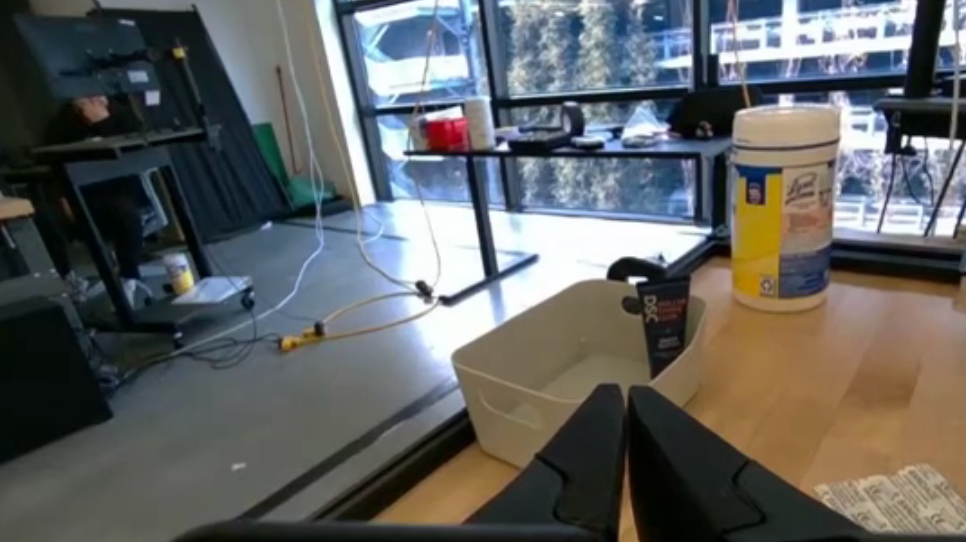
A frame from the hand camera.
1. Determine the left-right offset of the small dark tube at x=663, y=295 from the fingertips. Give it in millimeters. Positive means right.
+69
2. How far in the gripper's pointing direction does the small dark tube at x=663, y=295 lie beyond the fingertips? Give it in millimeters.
366
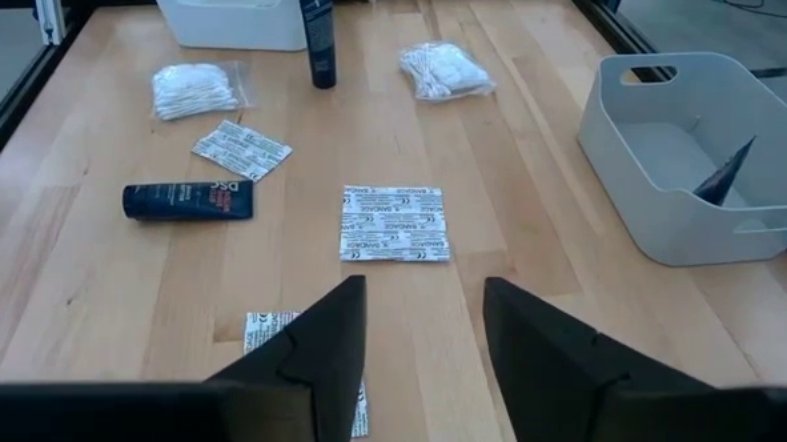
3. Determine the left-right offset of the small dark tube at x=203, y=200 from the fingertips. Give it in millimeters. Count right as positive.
-170
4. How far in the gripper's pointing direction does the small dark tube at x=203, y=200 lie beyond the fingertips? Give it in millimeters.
259
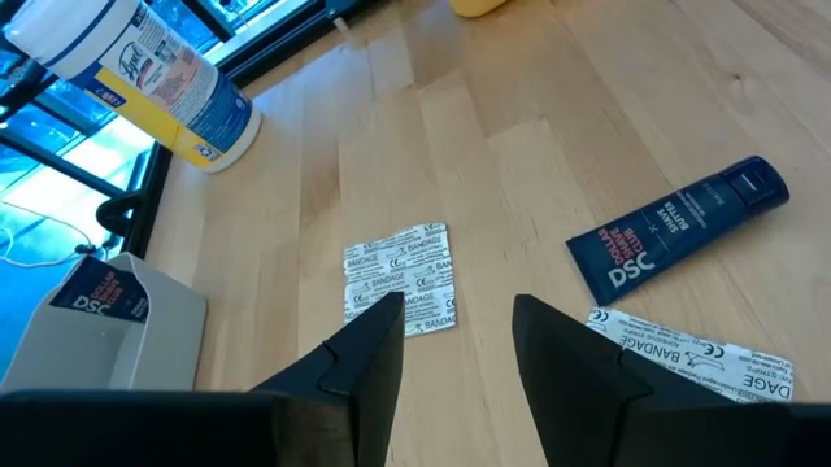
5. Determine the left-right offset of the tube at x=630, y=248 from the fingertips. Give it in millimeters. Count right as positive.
+106
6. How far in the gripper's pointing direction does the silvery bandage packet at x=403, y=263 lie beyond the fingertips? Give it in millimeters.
192
